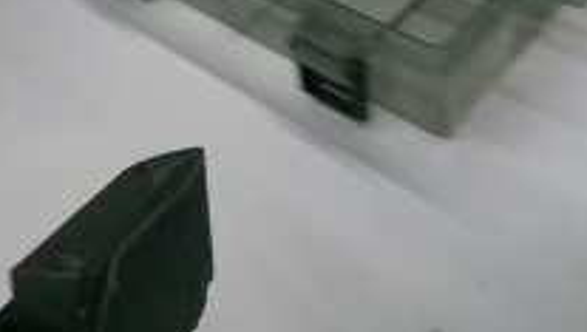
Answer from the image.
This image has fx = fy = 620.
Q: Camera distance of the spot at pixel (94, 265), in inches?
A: 2.7 in from the camera.
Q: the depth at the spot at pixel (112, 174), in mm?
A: That's 213 mm.
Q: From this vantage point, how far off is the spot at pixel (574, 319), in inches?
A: 5.9 in or so.
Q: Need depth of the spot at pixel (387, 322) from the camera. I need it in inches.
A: I'd estimate 6.3 in.
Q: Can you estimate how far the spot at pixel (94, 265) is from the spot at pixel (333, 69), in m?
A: Best guess: 0.127 m.
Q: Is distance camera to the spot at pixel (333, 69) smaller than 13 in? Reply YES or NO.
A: YES
